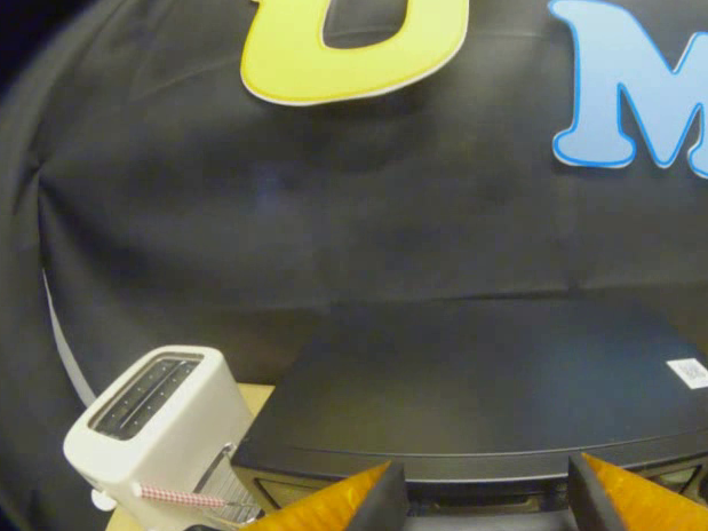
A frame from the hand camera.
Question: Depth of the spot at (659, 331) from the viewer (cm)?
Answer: approximately 23.1 centimetres

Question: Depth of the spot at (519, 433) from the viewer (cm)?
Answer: approximately 16.3 centimetres

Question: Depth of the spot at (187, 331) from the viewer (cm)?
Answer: approximately 58.8 centimetres

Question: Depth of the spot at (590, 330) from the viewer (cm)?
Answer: approximately 25.9 centimetres

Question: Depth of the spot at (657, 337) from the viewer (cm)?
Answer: approximately 22.3 centimetres

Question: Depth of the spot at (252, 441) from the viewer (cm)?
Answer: approximately 19.3 centimetres

